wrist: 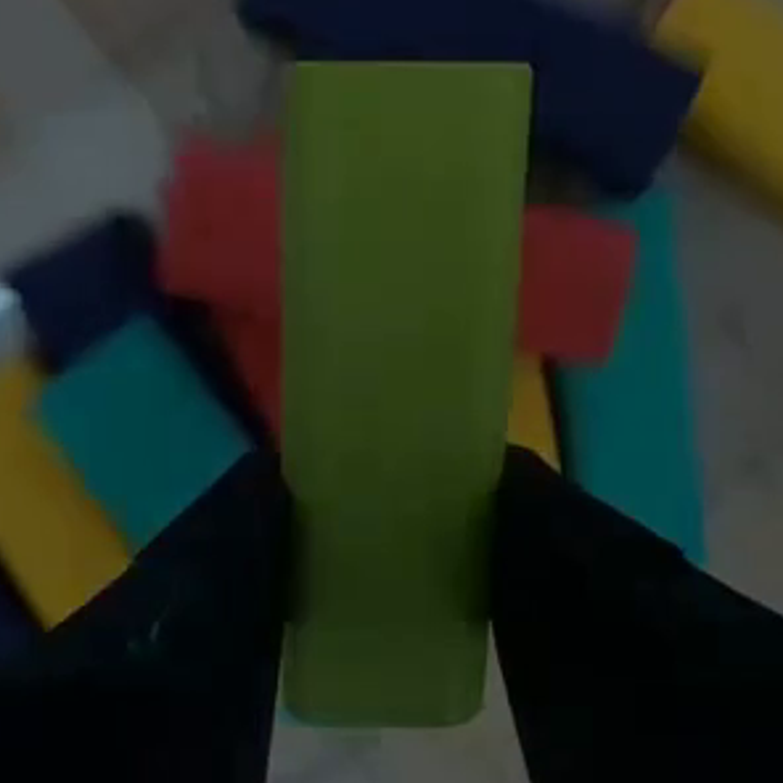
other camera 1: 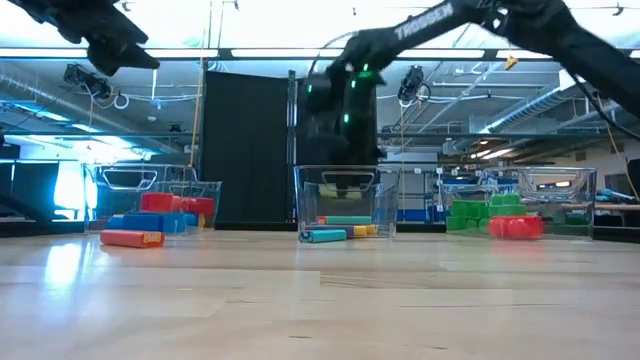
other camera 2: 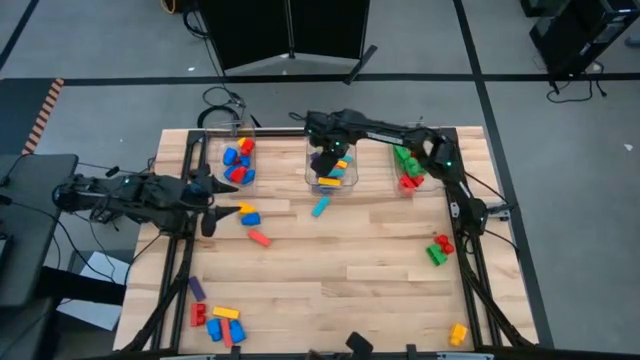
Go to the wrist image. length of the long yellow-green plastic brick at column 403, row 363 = 0.07 m.
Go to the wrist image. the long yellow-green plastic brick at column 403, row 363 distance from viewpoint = 0.09 m.
